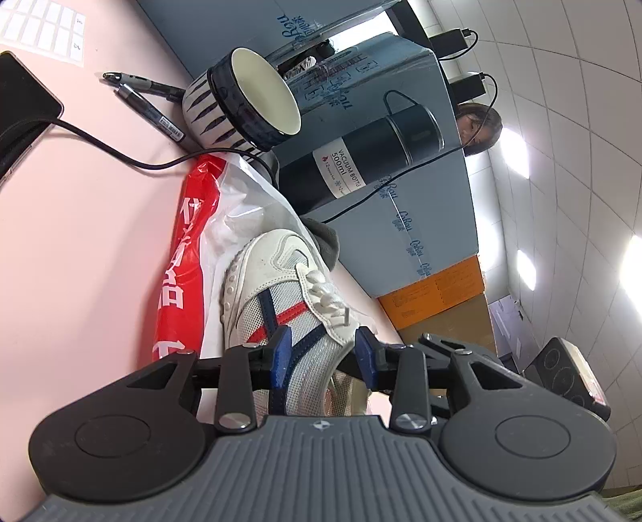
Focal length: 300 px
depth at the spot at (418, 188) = 0.46 m
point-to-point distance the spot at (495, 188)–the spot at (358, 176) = 5.26 m
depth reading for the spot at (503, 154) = 3.57 m
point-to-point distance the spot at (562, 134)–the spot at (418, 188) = 2.79 m
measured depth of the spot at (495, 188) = 4.50 m
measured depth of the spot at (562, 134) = 1.94 m
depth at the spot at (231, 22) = 0.27 m
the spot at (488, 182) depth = 4.45 m
